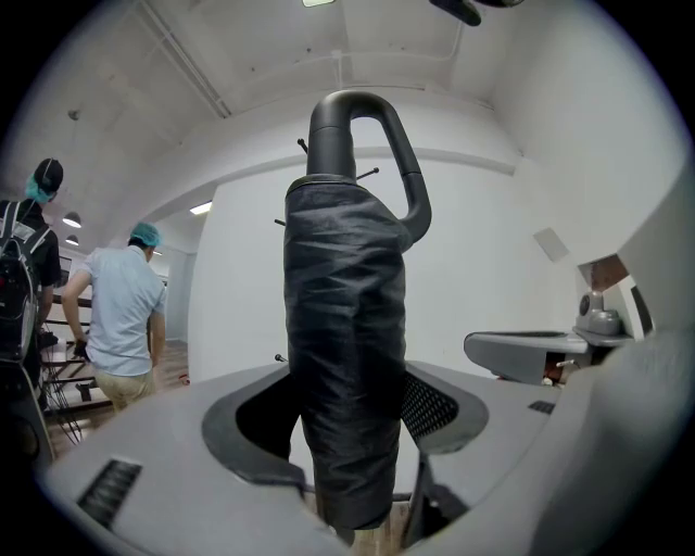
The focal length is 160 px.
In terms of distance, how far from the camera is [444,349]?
2.190 feet

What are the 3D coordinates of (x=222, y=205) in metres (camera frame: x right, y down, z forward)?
(-0.989, -0.567, 1.038)

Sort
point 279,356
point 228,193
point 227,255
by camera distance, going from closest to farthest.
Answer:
point 279,356 → point 227,255 → point 228,193

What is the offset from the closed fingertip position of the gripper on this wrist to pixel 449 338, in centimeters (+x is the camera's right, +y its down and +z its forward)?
(46.5, 23.1, 56.5)

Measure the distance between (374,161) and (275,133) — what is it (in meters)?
0.94

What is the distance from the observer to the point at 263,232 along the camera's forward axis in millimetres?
916

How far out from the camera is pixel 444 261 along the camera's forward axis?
750 millimetres

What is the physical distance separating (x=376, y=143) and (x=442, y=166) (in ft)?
1.49

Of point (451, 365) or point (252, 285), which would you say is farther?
point (252, 285)

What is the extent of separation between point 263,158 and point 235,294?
102.6 cm

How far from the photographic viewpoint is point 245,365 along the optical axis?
762 mm

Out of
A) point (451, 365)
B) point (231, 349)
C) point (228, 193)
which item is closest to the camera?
point (451, 365)

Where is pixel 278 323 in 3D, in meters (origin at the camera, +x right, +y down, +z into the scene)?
(-0.359, 0.233, 0.791)

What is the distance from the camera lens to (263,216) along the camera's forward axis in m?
0.94

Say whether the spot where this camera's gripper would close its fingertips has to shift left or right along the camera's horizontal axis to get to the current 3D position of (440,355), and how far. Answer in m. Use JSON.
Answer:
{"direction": "right", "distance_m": 0.420}

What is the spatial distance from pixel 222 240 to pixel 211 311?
484 mm

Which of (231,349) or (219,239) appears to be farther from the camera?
(219,239)

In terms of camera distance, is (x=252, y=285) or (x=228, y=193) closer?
(x=252, y=285)

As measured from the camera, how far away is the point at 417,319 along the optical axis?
2.343 feet

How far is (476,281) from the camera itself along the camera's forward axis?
2.319 ft

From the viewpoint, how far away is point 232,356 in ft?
2.57

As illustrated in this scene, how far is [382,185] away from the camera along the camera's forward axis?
0.88 metres

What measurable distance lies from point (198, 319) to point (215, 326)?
0.20 meters

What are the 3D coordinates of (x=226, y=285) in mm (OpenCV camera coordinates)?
(-757, 44, 882)

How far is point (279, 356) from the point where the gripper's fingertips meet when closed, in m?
0.46

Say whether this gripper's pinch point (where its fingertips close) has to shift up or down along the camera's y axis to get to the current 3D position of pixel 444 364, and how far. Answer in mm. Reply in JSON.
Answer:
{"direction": "down", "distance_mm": 350}

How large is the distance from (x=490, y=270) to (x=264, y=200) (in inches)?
56.03
